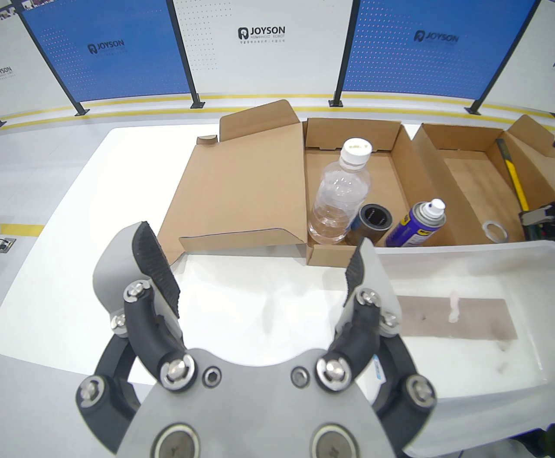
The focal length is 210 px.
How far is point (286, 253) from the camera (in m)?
0.360
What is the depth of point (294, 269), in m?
0.346
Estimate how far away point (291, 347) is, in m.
0.286
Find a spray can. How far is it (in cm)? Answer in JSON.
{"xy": [425, 218], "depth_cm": 27.1}
